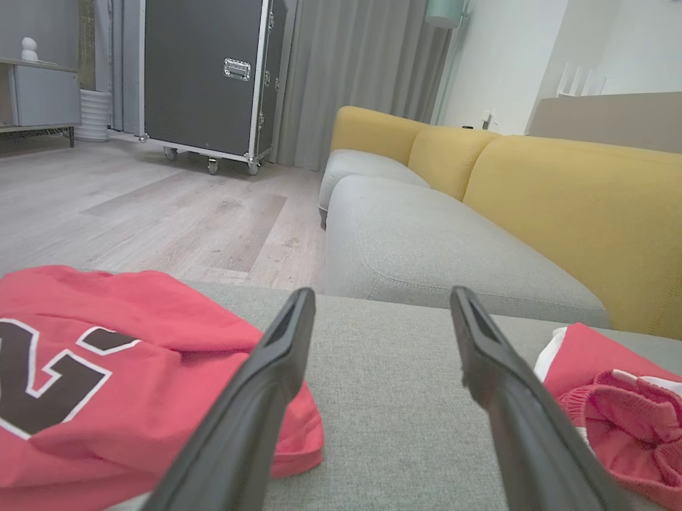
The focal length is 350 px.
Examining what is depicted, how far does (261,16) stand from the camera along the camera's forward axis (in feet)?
7.11

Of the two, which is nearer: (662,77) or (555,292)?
(555,292)

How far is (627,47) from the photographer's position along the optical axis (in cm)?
144.4

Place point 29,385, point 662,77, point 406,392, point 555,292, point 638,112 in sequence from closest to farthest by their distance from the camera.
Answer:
point 29,385, point 406,392, point 555,292, point 638,112, point 662,77

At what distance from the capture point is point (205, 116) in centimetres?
235.5

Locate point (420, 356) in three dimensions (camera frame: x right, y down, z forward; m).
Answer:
(0.074, 0.093, 0.310)

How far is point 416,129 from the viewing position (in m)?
2.63

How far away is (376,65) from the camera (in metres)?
3.27

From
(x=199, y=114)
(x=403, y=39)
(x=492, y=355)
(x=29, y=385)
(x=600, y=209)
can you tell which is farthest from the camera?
(x=403, y=39)

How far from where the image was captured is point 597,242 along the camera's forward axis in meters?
0.78

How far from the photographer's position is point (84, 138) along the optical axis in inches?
107.18

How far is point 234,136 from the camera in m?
2.40

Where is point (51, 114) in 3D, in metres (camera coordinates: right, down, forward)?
(-1.678, -0.820, 2.175)

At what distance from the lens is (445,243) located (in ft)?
2.40

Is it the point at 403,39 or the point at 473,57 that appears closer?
the point at 473,57

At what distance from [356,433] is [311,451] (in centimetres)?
4.6

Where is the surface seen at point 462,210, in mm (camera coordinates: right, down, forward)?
(426, -158, 1185)

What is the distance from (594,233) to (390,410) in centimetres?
82.1

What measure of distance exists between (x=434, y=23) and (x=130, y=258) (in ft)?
9.49

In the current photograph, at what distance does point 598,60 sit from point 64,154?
3.02m

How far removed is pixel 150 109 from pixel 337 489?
8.718 ft

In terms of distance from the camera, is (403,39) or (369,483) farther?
(403,39)

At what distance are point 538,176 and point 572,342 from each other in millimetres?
935
